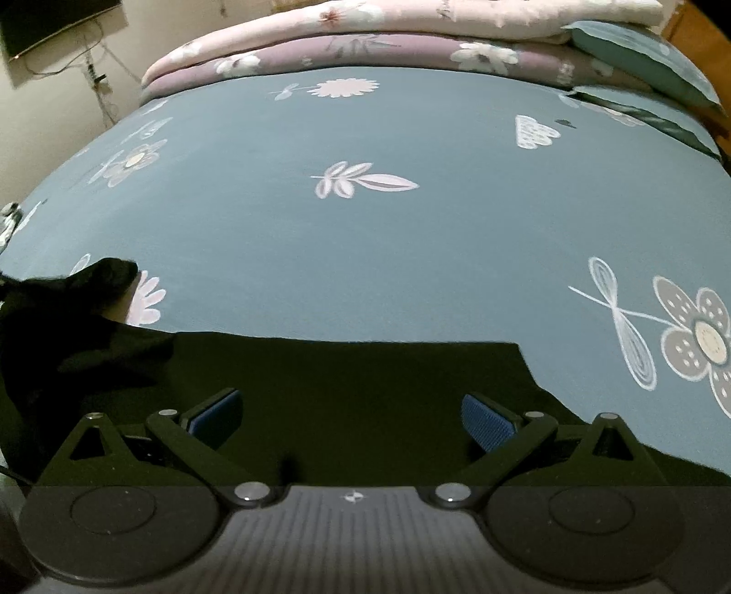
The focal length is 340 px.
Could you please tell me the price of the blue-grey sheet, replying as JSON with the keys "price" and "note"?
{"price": null, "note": "The price can't be told from the photo."}

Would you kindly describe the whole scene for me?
The view looks across a bed covered with a blue-grey sheet patterned with pale flowers and leaves, with bedding and pillows at the far end. Black fabric lies across the near part of the bed, and a dark gripper is visible along the bottom edge. A dark screen is mounted on the wall at the upper left.

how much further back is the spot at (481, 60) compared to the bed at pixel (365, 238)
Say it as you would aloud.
twelve inches

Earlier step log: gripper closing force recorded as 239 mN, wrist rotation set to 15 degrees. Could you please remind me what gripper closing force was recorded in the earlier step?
The recorded gripper closing force was 239 mN.

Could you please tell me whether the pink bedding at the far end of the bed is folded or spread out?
Folded up

